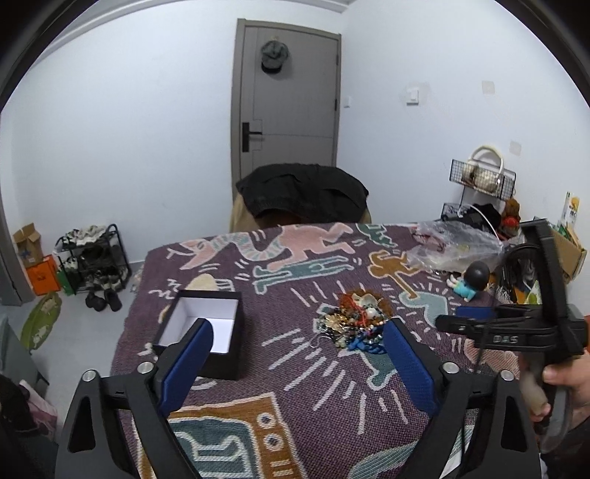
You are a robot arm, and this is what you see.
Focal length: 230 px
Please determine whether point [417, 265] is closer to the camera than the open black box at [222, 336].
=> No.
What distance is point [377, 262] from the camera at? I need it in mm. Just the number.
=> 523
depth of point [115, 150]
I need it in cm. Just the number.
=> 115.1
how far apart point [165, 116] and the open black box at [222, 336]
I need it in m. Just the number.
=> 1.667
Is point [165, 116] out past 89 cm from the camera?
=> Yes.
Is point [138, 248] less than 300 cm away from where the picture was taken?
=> Yes.
